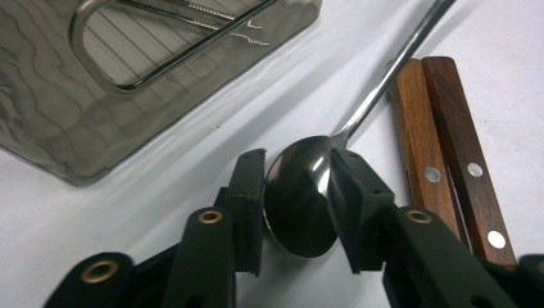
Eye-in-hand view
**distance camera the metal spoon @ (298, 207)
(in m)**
Around 0.088 metres.

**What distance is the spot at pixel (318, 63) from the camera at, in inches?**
Around 5.7 inches.

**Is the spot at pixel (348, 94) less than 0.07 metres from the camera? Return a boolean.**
False

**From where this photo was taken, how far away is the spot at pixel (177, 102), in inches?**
It's about 4.6 inches away.

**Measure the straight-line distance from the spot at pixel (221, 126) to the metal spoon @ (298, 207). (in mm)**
roughly 59 millimetres

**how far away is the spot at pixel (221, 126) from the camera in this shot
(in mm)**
It's about 128 millimetres away.

